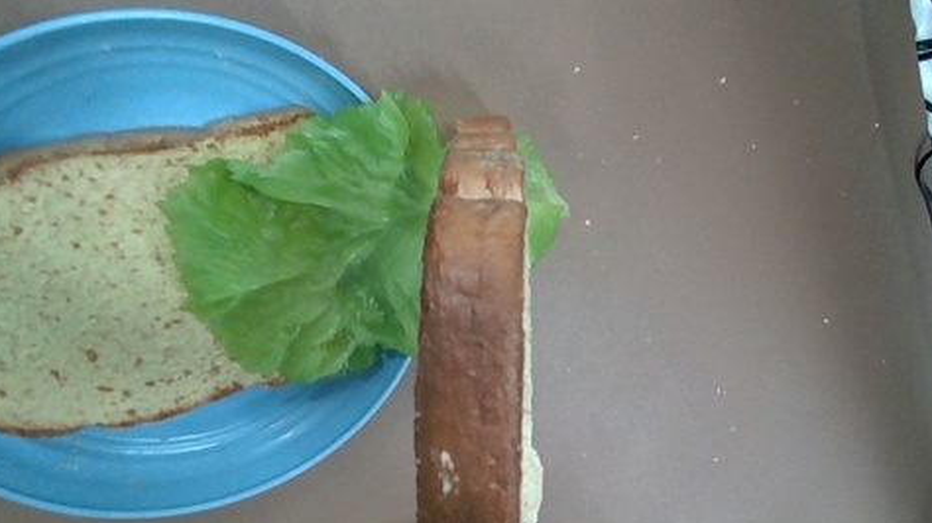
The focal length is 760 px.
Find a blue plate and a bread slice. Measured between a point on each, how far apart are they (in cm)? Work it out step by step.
Blue plate: at (122, 69), depth ≈ 25.7 cm
Bread slice: at (40, 295), depth ≈ 26.0 cm
Difference across the image ≈ 8.3 cm
Depth difference = 26.0 - 25.7 = 0.3 cm
Distance = √(difference across the image² + depth difference²) = √(8.3² + 0.3²) = 8.3 cm
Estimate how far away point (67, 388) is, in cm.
27.5
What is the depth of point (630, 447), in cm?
47.9
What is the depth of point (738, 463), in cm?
54.3
